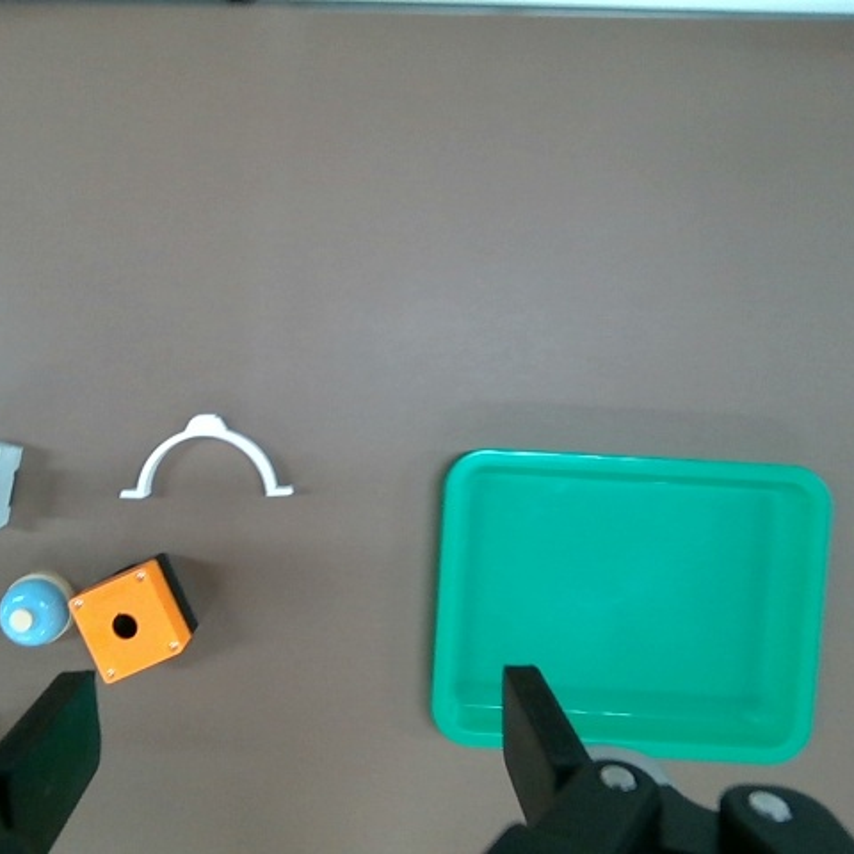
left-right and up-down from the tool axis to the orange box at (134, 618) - left: 16.0 cm, down: 14.2 cm
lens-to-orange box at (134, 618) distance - 56.6 cm
